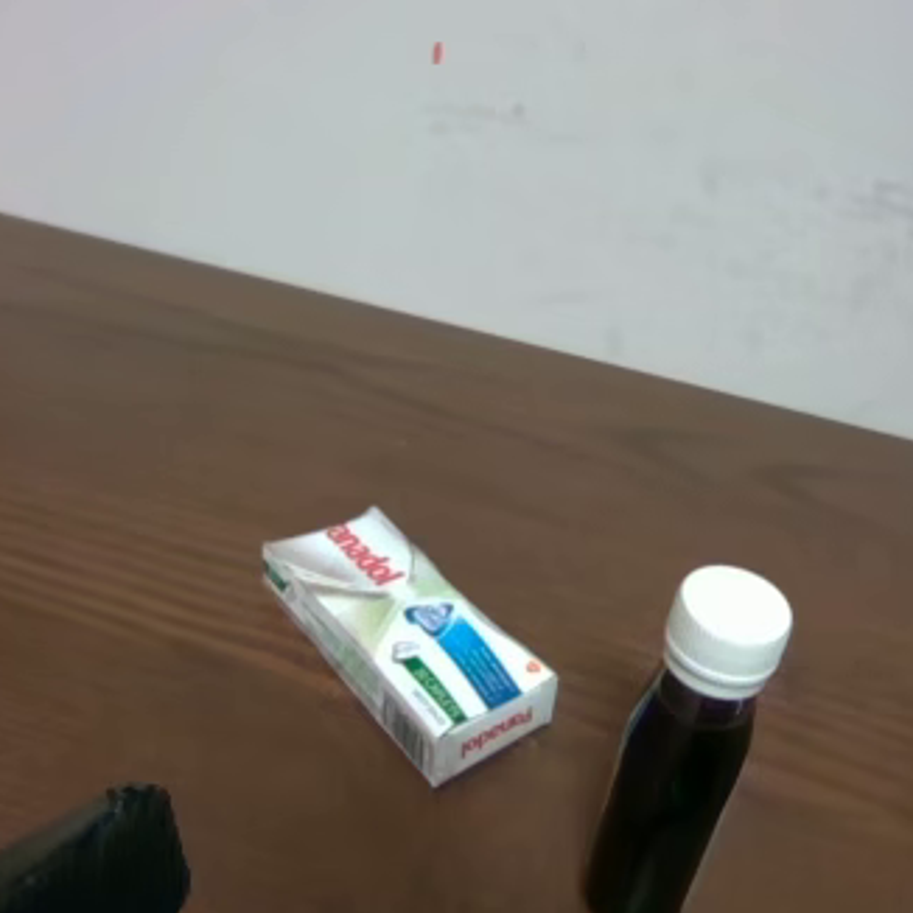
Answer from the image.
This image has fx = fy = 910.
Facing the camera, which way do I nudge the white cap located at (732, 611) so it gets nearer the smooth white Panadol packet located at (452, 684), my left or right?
right
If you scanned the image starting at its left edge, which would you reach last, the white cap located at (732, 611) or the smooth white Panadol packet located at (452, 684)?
the white cap
